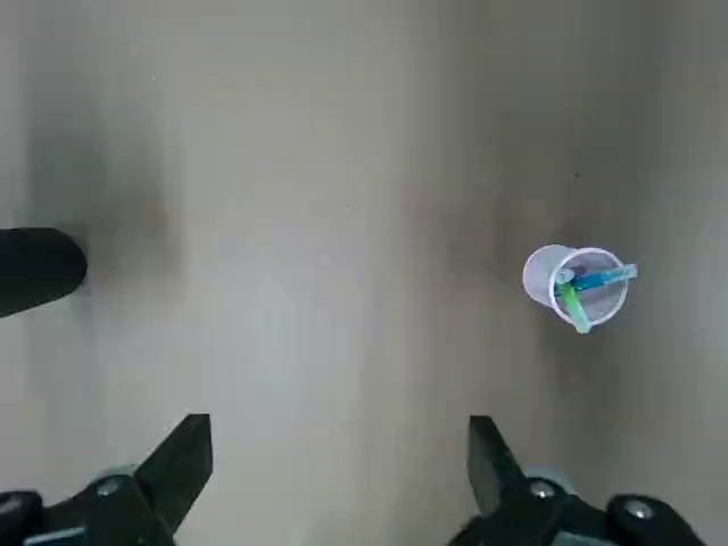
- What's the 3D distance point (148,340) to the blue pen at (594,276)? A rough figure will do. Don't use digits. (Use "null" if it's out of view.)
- Fifty-seven centimetres
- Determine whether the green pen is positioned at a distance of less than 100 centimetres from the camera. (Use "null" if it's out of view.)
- Yes
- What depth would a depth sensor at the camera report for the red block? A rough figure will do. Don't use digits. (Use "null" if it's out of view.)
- null
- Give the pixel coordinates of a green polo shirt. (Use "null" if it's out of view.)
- null
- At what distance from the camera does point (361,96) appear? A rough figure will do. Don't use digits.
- Fifty-five centimetres
